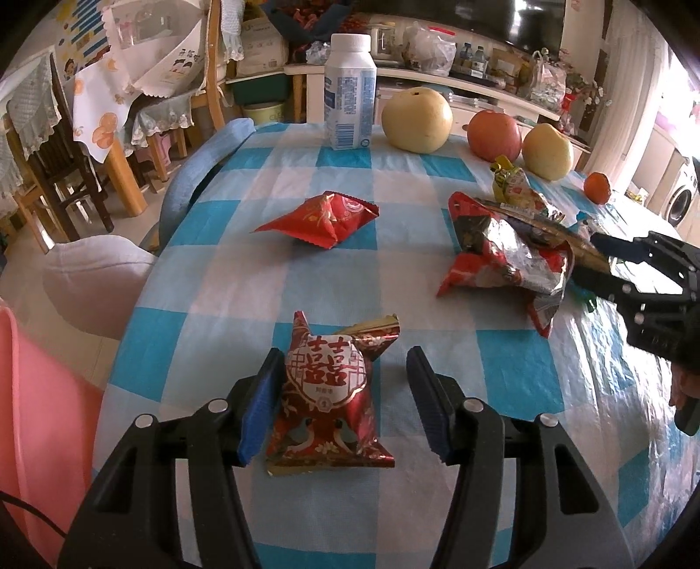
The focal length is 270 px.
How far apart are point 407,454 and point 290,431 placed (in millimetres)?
52

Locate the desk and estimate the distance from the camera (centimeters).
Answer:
(306, 284), 15.5 centimeters

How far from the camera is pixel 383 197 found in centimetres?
21.3

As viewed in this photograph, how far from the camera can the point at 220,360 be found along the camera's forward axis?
0.407ft

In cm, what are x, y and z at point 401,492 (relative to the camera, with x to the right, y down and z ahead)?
(2.4, 8.8, 8.8)

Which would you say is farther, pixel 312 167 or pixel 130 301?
pixel 312 167

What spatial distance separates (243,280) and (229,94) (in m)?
1.386

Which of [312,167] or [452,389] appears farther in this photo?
[312,167]

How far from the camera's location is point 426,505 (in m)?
0.083

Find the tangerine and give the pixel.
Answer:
(597,187)

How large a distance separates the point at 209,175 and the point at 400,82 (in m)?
1.190

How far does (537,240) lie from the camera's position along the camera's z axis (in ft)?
0.521

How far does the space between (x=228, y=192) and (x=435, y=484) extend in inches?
10.21

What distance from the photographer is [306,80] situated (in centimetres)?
94.5

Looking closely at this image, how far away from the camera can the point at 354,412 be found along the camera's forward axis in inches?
3.57

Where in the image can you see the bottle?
[350, 91]

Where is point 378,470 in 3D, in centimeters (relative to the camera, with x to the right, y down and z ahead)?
(1.4, 7.9, 9.5)

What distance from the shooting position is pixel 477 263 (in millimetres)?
138

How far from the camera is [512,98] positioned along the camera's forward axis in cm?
91.4

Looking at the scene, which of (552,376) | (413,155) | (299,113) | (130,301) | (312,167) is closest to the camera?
(552,376)
